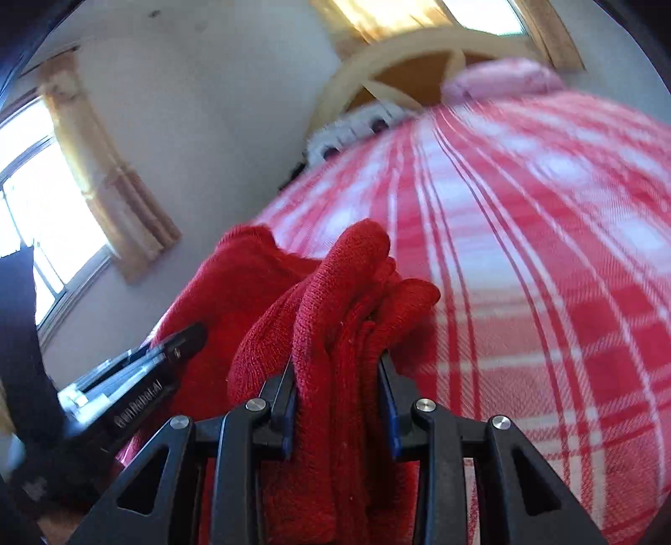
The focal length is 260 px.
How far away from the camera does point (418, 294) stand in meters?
0.133

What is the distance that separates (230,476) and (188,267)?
1554 millimetres

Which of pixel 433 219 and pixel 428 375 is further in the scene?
pixel 433 219

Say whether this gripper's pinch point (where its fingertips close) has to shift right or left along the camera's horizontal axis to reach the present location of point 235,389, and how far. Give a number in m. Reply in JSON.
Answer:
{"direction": "left", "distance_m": 0.054}

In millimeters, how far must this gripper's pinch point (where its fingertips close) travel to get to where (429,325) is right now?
71

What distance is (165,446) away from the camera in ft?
0.169

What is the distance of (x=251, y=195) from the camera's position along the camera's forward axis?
1.800 metres

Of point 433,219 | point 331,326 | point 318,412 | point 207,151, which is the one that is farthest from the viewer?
point 207,151

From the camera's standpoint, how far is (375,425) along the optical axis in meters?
0.092

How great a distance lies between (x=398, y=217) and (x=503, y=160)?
0.202 metres

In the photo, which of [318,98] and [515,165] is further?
[318,98]

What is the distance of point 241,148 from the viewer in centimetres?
176.8

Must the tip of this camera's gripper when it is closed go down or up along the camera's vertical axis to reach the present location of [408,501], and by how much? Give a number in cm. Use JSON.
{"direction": "down", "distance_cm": 4.9}

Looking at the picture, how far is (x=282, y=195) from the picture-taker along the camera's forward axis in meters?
0.921

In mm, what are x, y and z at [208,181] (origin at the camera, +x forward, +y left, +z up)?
(1502, 888, 739)

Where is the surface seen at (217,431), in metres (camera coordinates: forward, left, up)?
(0.065, 0.037, -0.044)

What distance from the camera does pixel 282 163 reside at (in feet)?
5.807

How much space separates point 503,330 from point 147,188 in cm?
168.3

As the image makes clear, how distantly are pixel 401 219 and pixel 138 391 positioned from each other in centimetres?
29.3

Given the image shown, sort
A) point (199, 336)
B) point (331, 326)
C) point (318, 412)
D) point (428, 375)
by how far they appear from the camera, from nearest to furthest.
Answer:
1. point (318, 412)
2. point (331, 326)
3. point (428, 375)
4. point (199, 336)

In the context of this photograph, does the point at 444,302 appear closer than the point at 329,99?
Yes

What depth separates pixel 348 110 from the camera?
1.360 meters

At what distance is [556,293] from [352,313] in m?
0.136

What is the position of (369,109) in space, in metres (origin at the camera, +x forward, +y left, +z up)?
(1.043, -0.156, 0.887)

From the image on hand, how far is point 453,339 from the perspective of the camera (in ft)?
0.484

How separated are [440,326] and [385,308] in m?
0.058

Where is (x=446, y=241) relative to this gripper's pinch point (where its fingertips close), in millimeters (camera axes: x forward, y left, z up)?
(92, -99, 81)
